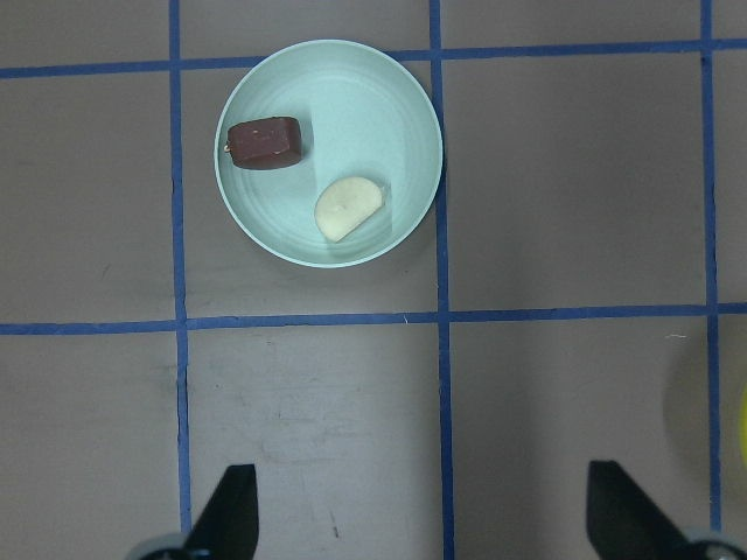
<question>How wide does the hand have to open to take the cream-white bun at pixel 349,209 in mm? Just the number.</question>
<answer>46</answer>
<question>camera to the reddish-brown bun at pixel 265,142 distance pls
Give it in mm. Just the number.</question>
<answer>457</answer>
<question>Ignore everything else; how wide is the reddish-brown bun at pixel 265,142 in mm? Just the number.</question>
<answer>44</answer>
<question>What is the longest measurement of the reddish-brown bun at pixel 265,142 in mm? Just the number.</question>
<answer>63</answer>
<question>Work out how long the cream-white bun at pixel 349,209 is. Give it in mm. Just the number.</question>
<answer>66</answer>
